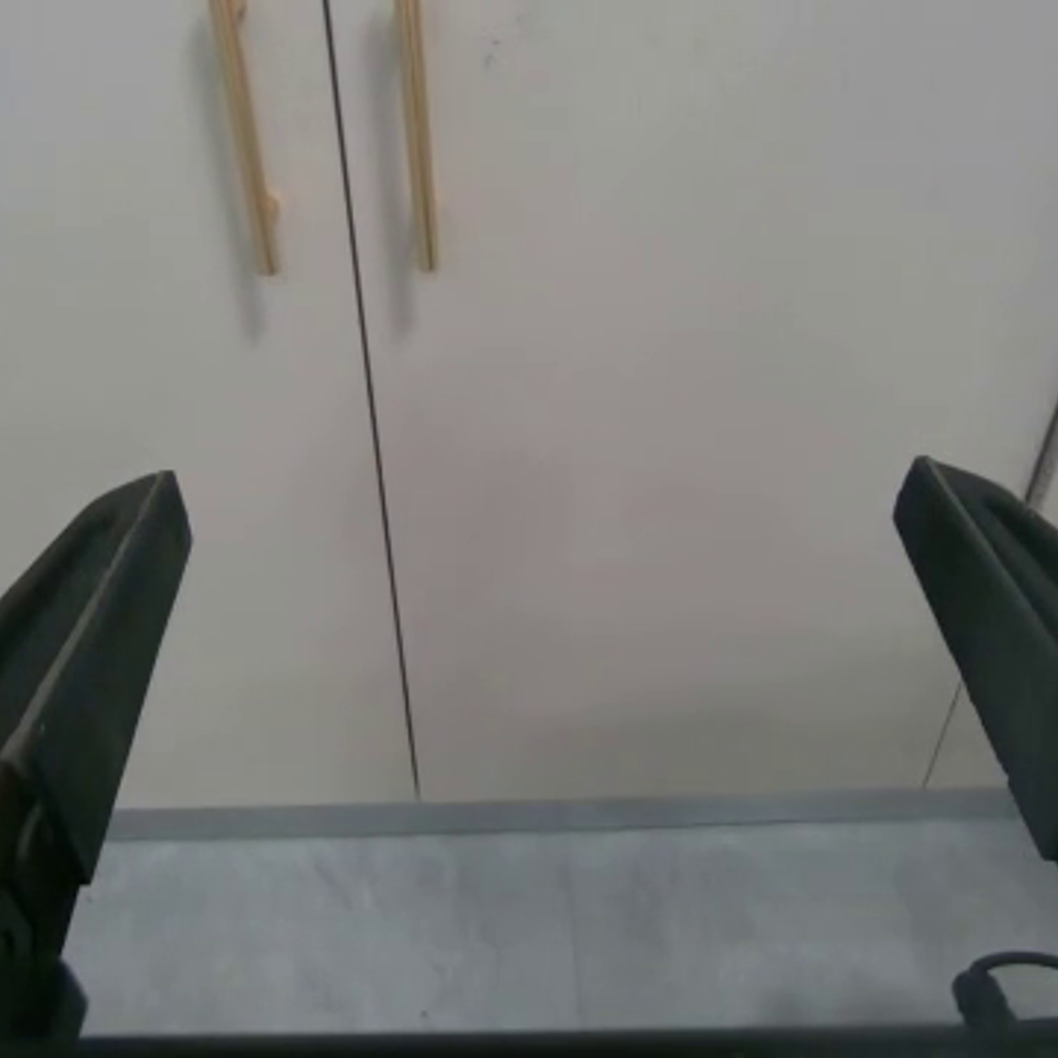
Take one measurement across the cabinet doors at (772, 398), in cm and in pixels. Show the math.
Real size: about 38.9 cm
Endpoints: (377, 398), (1053, 398)
Apparent size = 1053 - 377 = 676 px
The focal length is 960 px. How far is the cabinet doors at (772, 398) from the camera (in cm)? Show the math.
Depth = focal length * real size / apparent size = 960 * 38.9 / 676 = 55.2 cm
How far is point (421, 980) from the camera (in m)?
0.752
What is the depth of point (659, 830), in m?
0.831
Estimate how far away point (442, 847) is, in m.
0.827
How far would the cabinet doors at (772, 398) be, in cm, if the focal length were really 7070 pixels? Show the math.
Depth = focal length * real size / apparent size = 7070 * 38.9 / 676 = 406.8 cm
